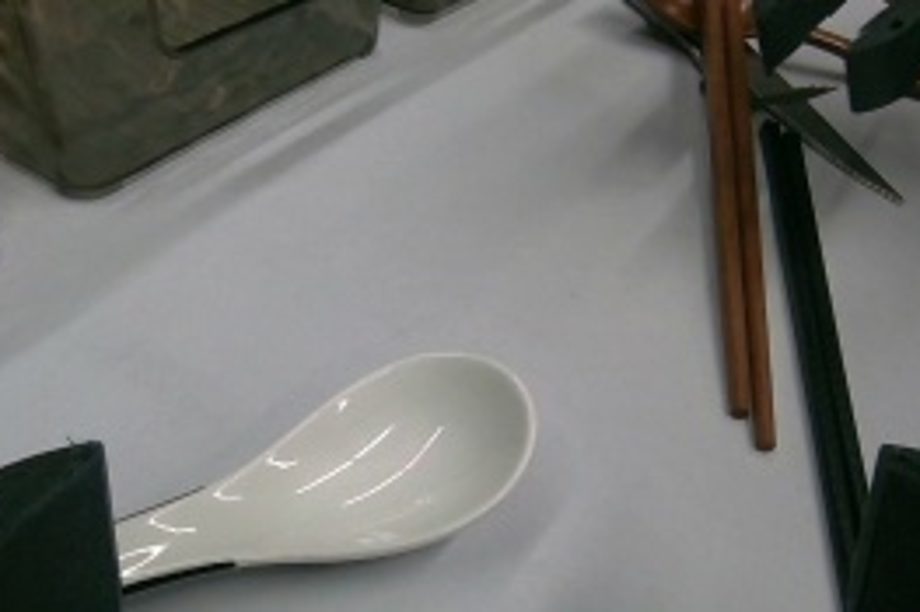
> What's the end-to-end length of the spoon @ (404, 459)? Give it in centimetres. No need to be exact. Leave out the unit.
7
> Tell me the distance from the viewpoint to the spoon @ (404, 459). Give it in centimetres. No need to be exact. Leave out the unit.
16
